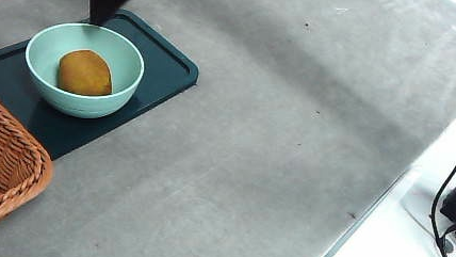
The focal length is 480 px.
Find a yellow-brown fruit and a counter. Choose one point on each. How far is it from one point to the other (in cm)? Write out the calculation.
Yellow-brown fruit: at (85, 73), depth ≈ 51.2 cm
Counter: at (290, 126), depth ≈ 60.3 cm
Offset in the image plane ≈ 24.0 cm
Depth offset = 60.3 - 51.2 = 9.1 cm
Distance = √(offset in the image plane² + depth offset²) = √(24.0² + 9.1²) = 25.7 cm
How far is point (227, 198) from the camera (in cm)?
50.8
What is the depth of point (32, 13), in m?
0.631
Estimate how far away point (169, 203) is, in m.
0.488
